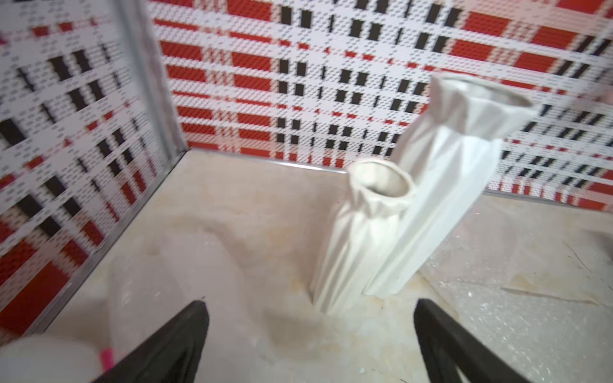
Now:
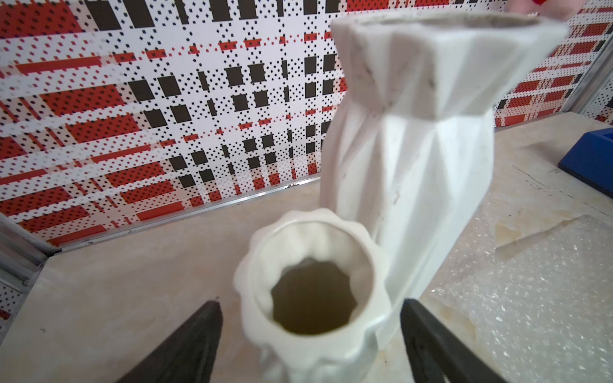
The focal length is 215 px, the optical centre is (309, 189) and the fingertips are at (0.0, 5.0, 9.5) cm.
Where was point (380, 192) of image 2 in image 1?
[425, 161]
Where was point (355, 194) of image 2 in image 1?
[411, 162]
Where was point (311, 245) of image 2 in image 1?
[377, 179]
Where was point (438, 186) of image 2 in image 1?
[456, 167]
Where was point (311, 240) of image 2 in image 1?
[379, 177]
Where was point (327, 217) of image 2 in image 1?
[393, 165]
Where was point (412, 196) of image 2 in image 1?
[442, 169]
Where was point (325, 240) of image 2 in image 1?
[386, 179]
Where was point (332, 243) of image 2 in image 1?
[390, 181]
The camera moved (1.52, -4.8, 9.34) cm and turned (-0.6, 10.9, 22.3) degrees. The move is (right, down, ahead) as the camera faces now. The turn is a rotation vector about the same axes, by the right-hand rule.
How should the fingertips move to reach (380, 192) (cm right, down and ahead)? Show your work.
Same point in image 1: (425, 161)
Lens distortion: small
With the camera's turn undone = (425, 161) rotated by (0.6, -10.9, -22.3) degrees = (360, 129)
Disparity in y = 129 − 192 = -63 px
Pixels from centre = 129 − 189 = -60 px
Depth = (focal length × move down − pixels from centre × move ahead) / disparity = (215 × (-4.8) − (-60) × 9.34) / (-63) = (-1032 − (-560.4)) / (-63) = -471.6 / (-63) = 7.5 cm
Right of the camera = (x − centre x) × depth / focal length = (380 − 309) × 7.5 / 215 = 2.5 cm
Down from the camera = (y − centre y) × depth / focal length = (192 − 189) × 7.5 / 215 = 0.1 cm
From the fingertips = (right, down, depth) − fingertips = (2.5, 0.1, 7.5) − (0.0, 5.0, 9.5) = (2.5, -4.9, -2.0) cm
Between the fingers? no
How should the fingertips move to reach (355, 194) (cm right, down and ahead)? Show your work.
Same point in image 1: (411, 162)
Lens distortion: small, but non-square pixels can throw off triangulation
Depth ≈ 8.9 cm
Right of the camera = (x − centre x) × depth / focal length = (355 − 309) × 8.9 / 215 = 1.9 cm
Down from the camera = (y − centre y) × depth / focal length = (194 − 189) × 8.9 / 215 = 0.2 cm
From the fingertips = (right, down, depth) − fingertips = (1.9, 0.2, 8.9) − (0.0, 5.0, 9.5) = (1.9, -4.8, -0.6) cm
Between the fingers? no
